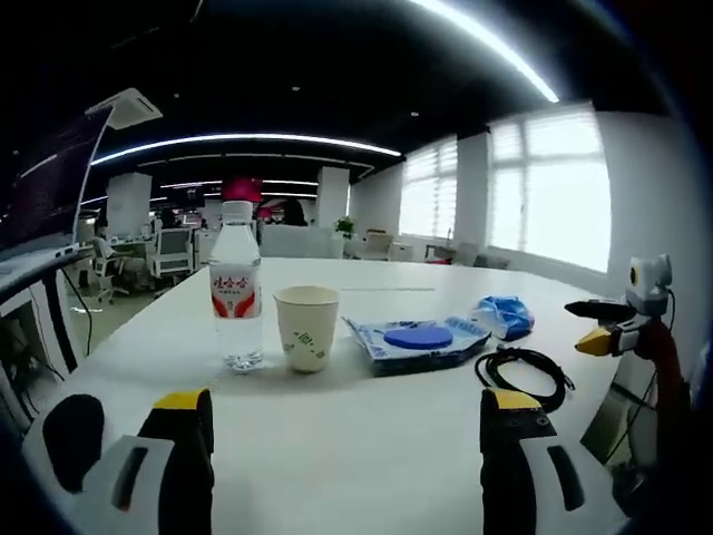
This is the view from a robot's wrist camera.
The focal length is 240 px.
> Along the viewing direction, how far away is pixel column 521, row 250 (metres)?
2.197 metres
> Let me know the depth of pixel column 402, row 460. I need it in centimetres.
13.5 centimetres
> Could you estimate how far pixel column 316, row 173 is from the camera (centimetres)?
556.7 centimetres
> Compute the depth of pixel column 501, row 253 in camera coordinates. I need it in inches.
97.9 inches
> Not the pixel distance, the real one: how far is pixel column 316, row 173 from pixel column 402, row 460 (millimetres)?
6261 millimetres
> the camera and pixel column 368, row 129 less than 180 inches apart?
yes
